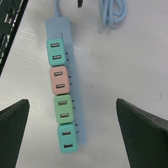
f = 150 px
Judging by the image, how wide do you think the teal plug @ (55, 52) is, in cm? 2.6 centimetres or so.
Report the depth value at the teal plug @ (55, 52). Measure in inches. The teal plug @ (55, 52) sits about 8.6 inches away.
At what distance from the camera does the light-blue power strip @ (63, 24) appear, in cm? Roughly 26.7 centimetres from the viewpoint.
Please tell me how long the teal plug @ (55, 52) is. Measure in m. It comes to about 0.040 metres.
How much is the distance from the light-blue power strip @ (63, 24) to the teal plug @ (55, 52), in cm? approx 7.7 centimetres
